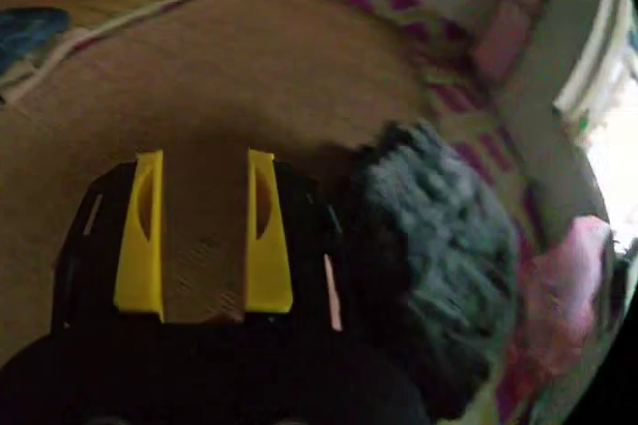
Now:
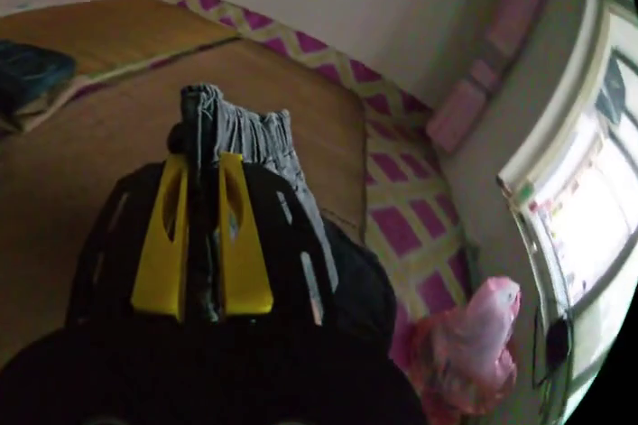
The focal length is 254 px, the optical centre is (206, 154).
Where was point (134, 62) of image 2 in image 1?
[138, 8]
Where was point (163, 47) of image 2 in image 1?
out of view
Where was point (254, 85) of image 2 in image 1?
[283, 16]
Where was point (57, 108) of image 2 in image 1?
[49, 69]
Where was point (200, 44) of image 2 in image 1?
out of view
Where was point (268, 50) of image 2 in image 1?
out of view
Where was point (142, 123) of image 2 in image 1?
[154, 67]
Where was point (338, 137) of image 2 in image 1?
[390, 67]
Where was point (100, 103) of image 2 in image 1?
[101, 54]
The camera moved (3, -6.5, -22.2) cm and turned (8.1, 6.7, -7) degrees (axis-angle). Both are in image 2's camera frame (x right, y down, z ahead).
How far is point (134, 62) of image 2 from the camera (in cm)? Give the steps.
Match in image 1: (138, 8)
Lens distortion: too large to triangulate
Depth by eye ~ 134.3 cm
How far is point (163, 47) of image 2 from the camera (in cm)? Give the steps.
Match in image 1: out of view, so can't triangulate
Depth by eye ~ 158.5 cm
